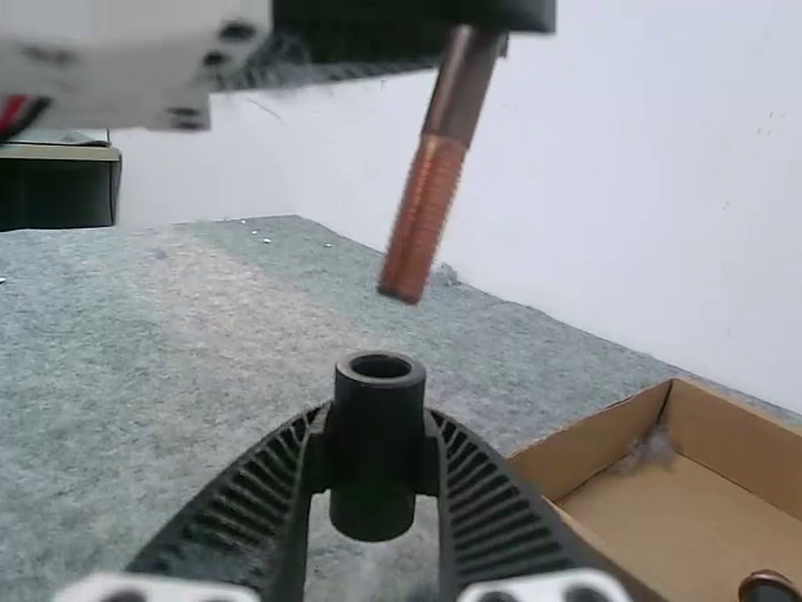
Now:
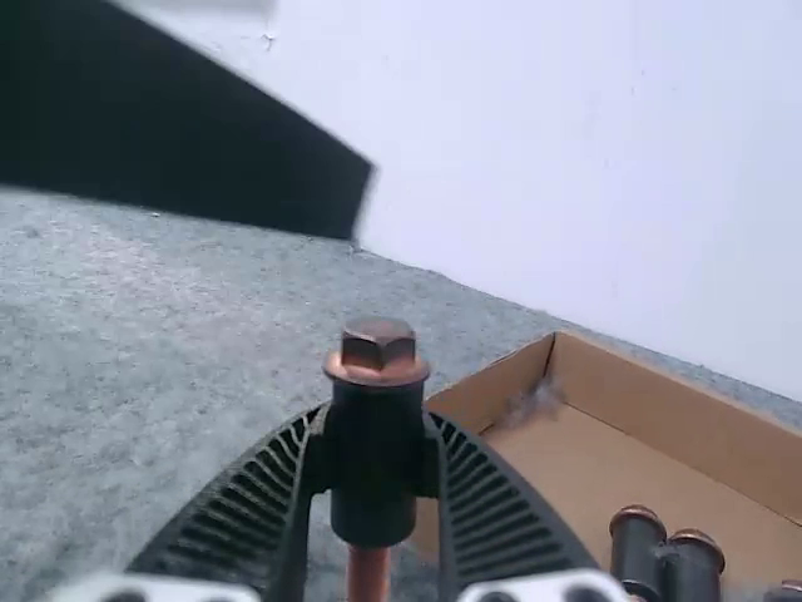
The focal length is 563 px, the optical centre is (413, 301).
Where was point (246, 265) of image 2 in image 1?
[350, 292]
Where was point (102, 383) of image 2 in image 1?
[227, 398]
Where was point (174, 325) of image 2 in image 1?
[288, 347]
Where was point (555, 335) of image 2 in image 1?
[672, 382]
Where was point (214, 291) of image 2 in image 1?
[323, 316]
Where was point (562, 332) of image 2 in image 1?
[679, 379]
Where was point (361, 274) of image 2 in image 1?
[459, 306]
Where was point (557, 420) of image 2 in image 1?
[671, 471]
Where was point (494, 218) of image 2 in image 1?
[598, 257]
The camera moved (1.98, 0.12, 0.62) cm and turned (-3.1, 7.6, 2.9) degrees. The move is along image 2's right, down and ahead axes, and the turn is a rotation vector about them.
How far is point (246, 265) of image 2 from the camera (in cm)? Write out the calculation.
Same point in image 1: (350, 292)
Lens distortion: small
Without the rotation = (350, 292) rotated by (3.1, -7.6, -2.9) degrees = (271, 266)
Shift in x = 271 - 246 = 25 px
Pixels from centre = 271 - 413 = -142 px
Depth = (focal length × move right - pixels from centre × move ahead) / shift = (563 × 1.98 - (-142) × 0.62) / 25 = (1114.74 - (-88.04)) / 25 = 1202.78 / 25 = 48.1 cm
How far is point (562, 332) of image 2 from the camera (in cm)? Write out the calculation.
Same point in image 1: (679, 379)
Lens distortion: small
Without the rotation = (679, 379) rotated by (3.1, -7.6, -2.9) degrees = (594, 334)
Shift in x = 594 - 562 = 32 px
Pixels from centre = 594 - 413 = 181 px
Depth = (focal length × move right - pixels from centre × move ahead) / shift = (563 × 1.98 - 181 × 0.62) / 32 = (1114.74 - 112.22) / 32 = 1002.52 / 32 = 31.3 cm
